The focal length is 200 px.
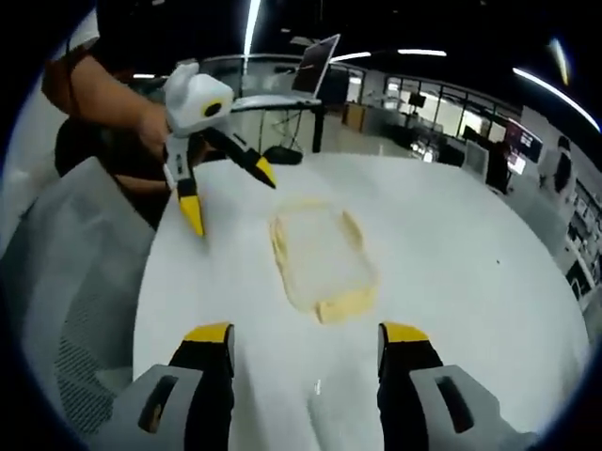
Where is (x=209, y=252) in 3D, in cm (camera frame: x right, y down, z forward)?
(-12.3, 2.8, 23.7)

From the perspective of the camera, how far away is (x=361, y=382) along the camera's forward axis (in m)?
0.14

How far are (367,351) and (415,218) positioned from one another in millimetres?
277

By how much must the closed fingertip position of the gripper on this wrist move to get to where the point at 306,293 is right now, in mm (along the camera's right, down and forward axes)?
(-9, 12, 79)

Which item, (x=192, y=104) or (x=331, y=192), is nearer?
(x=192, y=104)

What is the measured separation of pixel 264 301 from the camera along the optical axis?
19.5 cm

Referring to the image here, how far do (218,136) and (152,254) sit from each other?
0.614 feet

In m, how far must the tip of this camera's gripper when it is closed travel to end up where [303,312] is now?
0.07

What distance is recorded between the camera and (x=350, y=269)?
0.781 feet

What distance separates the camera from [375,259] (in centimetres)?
25.2

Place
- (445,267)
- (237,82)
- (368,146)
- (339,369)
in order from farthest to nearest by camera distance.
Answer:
(237,82)
(368,146)
(445,267)
(339,369)

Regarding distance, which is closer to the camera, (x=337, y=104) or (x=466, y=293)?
(x=466, y=293)

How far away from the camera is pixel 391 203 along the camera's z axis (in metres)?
0.37

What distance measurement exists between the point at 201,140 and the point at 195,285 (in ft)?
0.62

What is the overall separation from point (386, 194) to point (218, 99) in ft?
1.19

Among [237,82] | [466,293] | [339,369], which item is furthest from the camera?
[237,82]

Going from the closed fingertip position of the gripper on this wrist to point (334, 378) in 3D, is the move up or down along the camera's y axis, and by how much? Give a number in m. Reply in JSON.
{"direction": "down", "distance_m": 0.075}

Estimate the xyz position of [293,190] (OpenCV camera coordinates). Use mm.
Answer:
(-19, -77, 371)

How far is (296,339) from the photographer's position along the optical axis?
16.7 centimetres

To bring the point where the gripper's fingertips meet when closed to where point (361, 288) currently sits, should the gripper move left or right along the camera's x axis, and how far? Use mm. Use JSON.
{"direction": "right", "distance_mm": 55}

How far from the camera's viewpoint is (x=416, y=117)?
3766mm

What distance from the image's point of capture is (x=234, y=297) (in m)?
0.19

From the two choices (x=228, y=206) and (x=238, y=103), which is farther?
(x=238, y=103)

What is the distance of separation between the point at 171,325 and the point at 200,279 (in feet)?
0.22

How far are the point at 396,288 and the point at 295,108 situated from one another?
554mm

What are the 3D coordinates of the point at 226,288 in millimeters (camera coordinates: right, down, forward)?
(-86, 64, 201)

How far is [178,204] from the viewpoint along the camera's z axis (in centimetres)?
31.1
